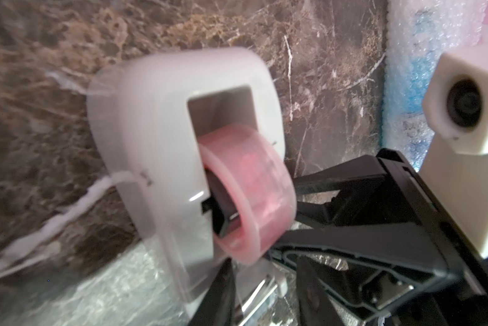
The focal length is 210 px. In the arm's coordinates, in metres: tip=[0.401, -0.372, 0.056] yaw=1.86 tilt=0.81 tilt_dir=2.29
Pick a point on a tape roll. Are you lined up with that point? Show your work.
Tape roll: at (239, 156)
Where the gripper would land, going straight down: (215, 230)
Error right in the image ≈ -0.021 m (as if seen from straight overhead; perspective puts the point's pixel right of the landing spot)
Error up in the image ≈ 0.053 m
Image right, in the arm's axes = (cos(yaw), sin(yaw)) = (cos(1.86), sin(1.86)) = (-0.285, 0.958)
Image up, in the arm's axes = (-sin(yaw), cos(yaw)) = (-0.958, -0.285)
Move = error right · image right + error up · image up = -0.021 · (-0.285, 0.958) + 0.053 · (-0.958, -0.285) = (-0.045, -0.035) m
New position = tip + move = (0.401, -0.372) + (-0.045, -0.035) = (0.356, -0.407) m
Length of the move = √((-0.045)² + (-0.035)²) = 0.057 m
Lined up (within 0.02 m)? 0.057 ≥ 0.02, so no
